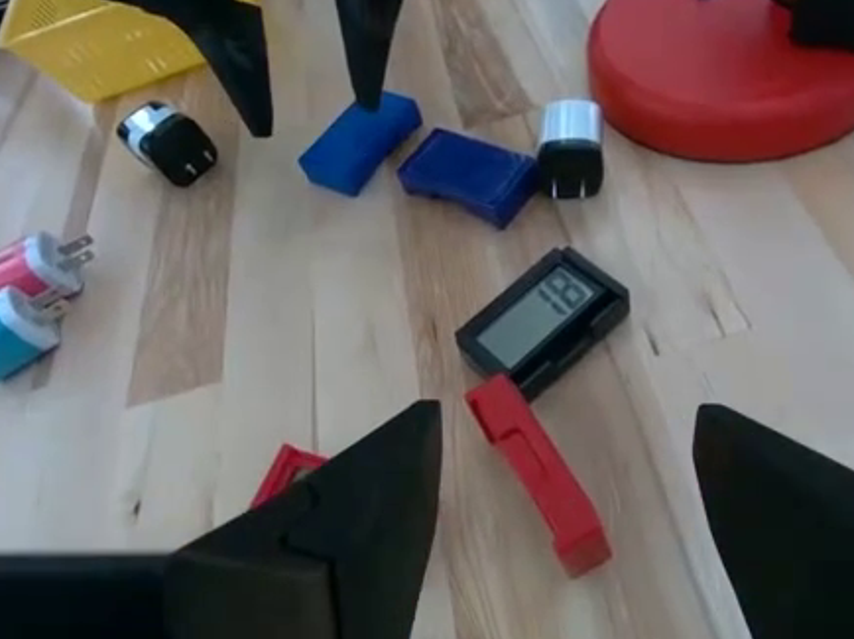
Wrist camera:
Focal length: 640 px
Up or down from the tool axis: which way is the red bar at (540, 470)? down
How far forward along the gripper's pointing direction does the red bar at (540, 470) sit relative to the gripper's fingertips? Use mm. 70 mm
